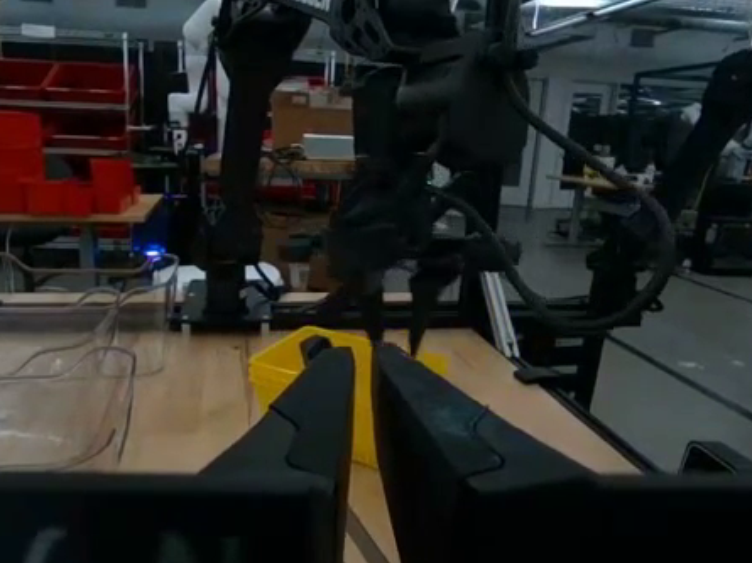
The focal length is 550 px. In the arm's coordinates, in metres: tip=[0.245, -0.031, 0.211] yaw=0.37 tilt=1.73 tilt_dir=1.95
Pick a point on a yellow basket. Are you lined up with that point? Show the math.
Yellow basket: at (276, 364)
Where the gripper would land if lowered straight down: below the image
Offset right in the image ≈ -0.045 m
Offset up in the image ≈ 0.378 m
Image right, in the arm's axes = (cos(yaw), sin(yaw)) = (cos(0.37), sin(0.37)) = (0.932, 0.362)
Image up, in the arm's axes = (-sin(yaw), cos(yaw)) = (-0.362, 0.932)
Move = offset right × image right + offset up × image up = -0.045 × (0.932, 0.362) + 0.378 × (-0.362, 0.932) = (-0.179, 0.336) m
Target = tip + move = (0.245, -0.031) + (-0.179, 0.336) = (0.066, 0.305) m
Distance to move = √((-0.179)² + 0.336²) = 0.381 m
Lined up (within 0.02 m)? 0.381 ≥ 0.02, so no
